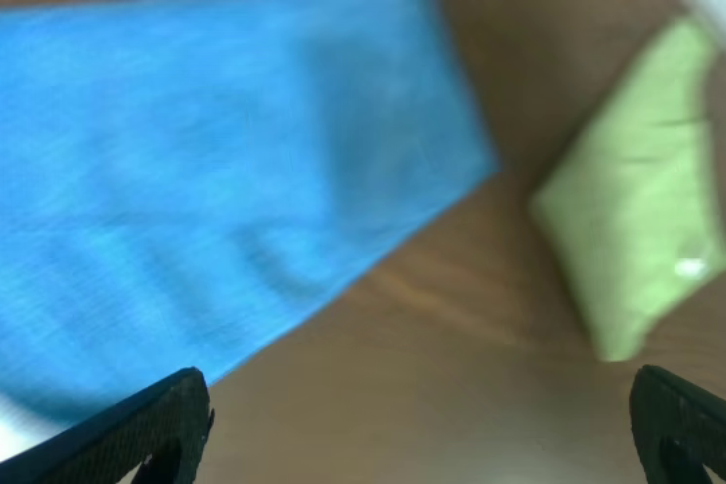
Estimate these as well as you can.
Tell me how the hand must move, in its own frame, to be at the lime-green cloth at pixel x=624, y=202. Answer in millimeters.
168 right, then 46 down, then 260 forward

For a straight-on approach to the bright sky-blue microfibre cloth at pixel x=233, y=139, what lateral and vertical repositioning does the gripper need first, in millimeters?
98 left, then 23 up

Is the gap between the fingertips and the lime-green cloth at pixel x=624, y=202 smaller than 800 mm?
yes

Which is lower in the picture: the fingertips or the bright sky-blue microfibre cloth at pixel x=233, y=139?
the fingertips

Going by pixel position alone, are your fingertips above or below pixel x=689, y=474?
above

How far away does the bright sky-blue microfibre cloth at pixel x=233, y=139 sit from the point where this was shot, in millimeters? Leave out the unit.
235

